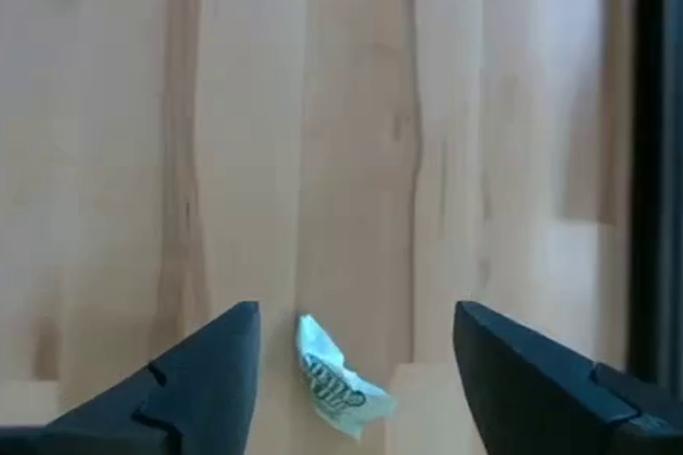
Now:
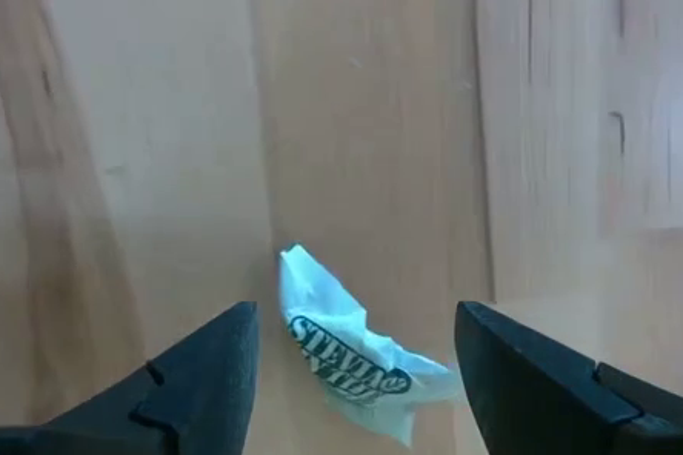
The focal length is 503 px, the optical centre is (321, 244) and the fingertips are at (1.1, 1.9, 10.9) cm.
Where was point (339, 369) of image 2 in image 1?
[326, 387]
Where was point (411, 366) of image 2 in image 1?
[366, 389]
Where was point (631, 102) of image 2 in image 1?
[492, 255]
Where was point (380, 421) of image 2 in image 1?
[344, 425]
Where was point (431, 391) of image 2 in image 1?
[376, 406]
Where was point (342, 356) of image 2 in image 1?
[329, 379]
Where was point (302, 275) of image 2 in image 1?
[310, 331]
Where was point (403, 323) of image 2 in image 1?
[362, 367]
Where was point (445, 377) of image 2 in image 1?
[384, 397]
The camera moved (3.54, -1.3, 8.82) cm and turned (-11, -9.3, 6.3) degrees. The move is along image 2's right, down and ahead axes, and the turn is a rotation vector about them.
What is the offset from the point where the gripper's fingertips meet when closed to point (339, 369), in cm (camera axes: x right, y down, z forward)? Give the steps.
Same point in image 1: (326, 387)
Lens distortion: small
With the camera's turn undone = (326, 387) rotated by (11, 9.3, -6.3) degrees = (417, 283)
Shift in y = 283 - 369 = -86 px
Pixels from centre = 283 - 244 = 39 px
Depth = (focal length * move down - pixels from centre * move ahead) / shift = (503 * (-1.3) - 39 * 8.82) / (-86) = (-653.9 - 343.98) / (-86) = -997.88 / (-86) = 11.6 cm
Right of the camera = (x - centre x) * depth / focal length = (339 - 321) * 11.6 / 503 = 0.4 cm
Down from the camera = (y - centre y) * depth / focal length = (369 - 244) * 11.6 / 503 = 2.9 cm
From the fingertips = (right, down, depth) - fingertips = (0.4, 2.9, 11.6) - (1.1, 1.9, 10.9) = (-0.7, 1.0, 0.7) cm
Is that point where the fingertips would close? maybe
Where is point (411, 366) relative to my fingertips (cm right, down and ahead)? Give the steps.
Same point in image 1: (366, 389)
Lens distortion: small
With the camera's turn undone = (366, 389) rotated by (11, 9.3, -6.3) degrees = (458, 281)
Shift in y = 281 - 366 = -85 px
Pixels from centre = 281 - 244 = 37 px
Depth = (focal length * move down - pixels from centre * move ahead) / shift = (503 * (-1.3) - 37 * 8.82) / (-85) = (-653.9 - 326.34) / (-85) = -980.24 / (-85) = 11.5 cm
Right of the camera = (x - centre x) * depth / focal length = (411 - 321) * 11.5 / 503 = 2.1 cm
Down from the camera = (y - centre y) * depth / focal length = (366 - 244) * 11.5 / 503 = 2.8 cm
From the fingertips = (right, down, depth) - fingertips = (2.1, 2.8, 11.5) - (1.1, 1.9, 10.9) = (1.0, 0.9, 0.6) cm
Is that point where the fingertips would close? maybe
